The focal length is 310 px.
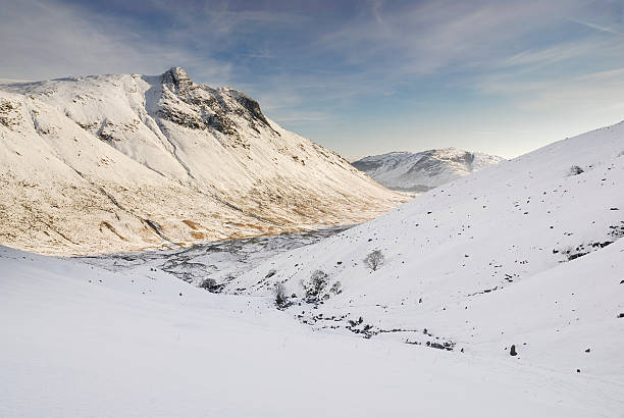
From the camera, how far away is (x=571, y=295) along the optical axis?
1465 centimetres

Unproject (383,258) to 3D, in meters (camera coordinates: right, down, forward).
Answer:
(6.97, 4.79, 30.33)

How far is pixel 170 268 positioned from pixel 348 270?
41884 mm

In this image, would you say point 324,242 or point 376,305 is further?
point 324,242

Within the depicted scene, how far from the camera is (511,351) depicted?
12.5 meters

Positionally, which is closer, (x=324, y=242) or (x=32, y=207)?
(x=324, y=242)

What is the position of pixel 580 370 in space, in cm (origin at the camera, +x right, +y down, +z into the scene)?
(911, 548, 1060)

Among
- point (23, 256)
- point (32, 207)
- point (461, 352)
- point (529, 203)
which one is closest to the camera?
point (461, 352)

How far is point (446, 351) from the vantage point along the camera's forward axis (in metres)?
12.7

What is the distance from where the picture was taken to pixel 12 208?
7538 cm

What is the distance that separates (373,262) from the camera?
30391mm

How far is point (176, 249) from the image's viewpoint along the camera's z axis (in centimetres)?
7750

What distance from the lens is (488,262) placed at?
22266 millimetres

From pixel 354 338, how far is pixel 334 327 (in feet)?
14.6

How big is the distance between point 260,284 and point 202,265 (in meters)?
29.0

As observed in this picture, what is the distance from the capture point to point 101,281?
56.1 ft

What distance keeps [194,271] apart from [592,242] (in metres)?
56.3

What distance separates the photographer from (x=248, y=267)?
58312mm

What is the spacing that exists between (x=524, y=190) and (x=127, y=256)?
73.4 meters

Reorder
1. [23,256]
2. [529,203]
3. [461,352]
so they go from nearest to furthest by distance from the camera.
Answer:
[461,352] < [23,256] < [529,203]

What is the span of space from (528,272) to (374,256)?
13.3 m

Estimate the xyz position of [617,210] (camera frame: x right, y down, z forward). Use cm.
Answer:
(2043, 10, 2092)

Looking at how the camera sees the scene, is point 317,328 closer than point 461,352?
No
